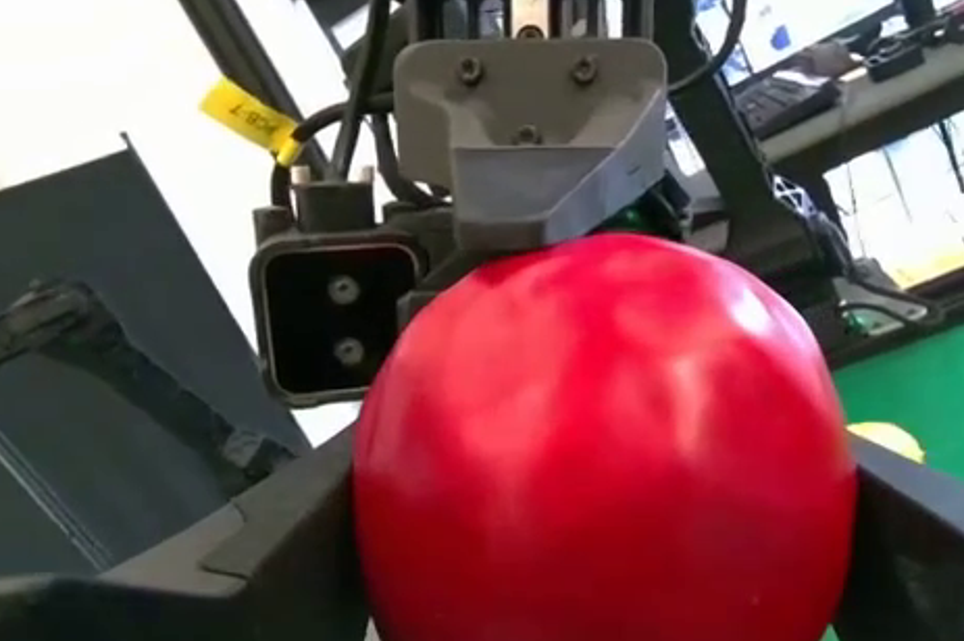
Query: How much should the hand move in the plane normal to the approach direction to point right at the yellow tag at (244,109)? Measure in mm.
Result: left: 113 mm; up: 46 mm
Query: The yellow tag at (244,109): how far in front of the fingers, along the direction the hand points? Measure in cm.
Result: 14.7 cm
